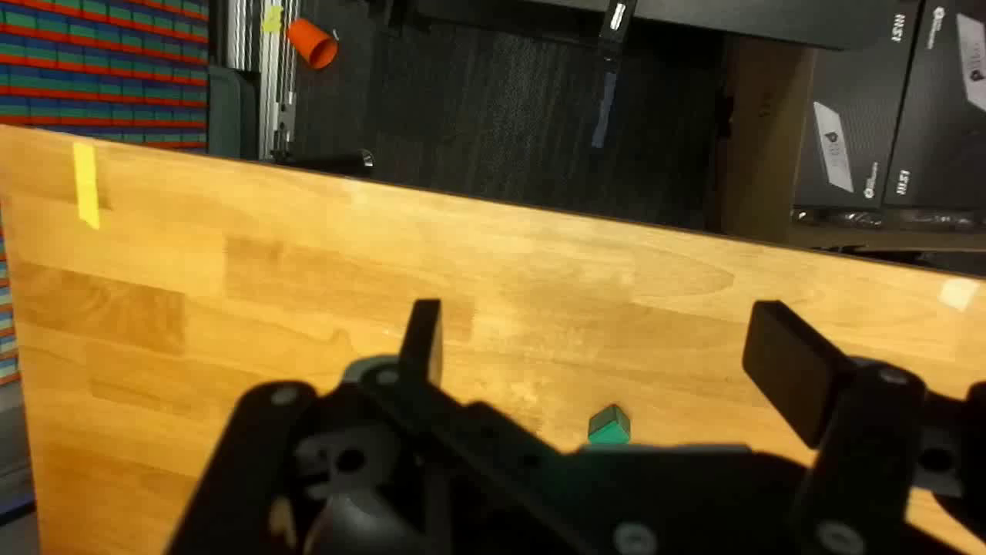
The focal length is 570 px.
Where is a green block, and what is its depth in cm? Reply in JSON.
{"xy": [610, 425], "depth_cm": 52.8}
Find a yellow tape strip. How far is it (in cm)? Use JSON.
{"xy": [88, 186], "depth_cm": 61.1}
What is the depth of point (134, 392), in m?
0.664
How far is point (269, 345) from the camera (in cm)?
61.0
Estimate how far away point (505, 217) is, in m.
0.526
